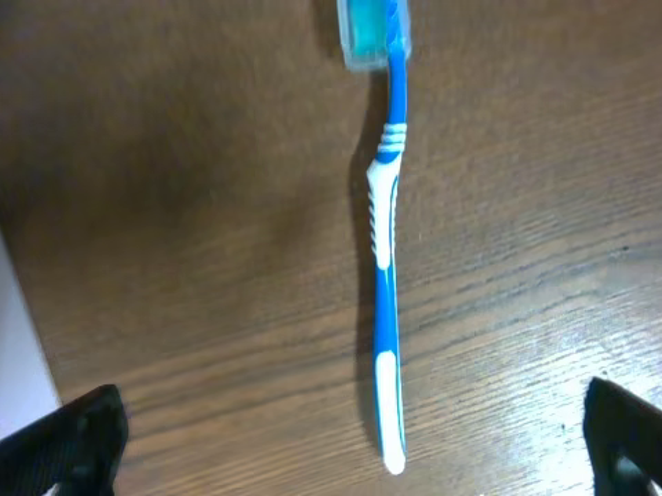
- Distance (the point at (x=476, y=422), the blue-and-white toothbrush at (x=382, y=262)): 8 cm
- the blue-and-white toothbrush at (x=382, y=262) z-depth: 17 cm
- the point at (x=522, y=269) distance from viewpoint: 17 cm
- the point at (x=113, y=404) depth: 9 cm
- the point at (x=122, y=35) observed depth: 17 cm
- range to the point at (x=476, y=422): 18 cm
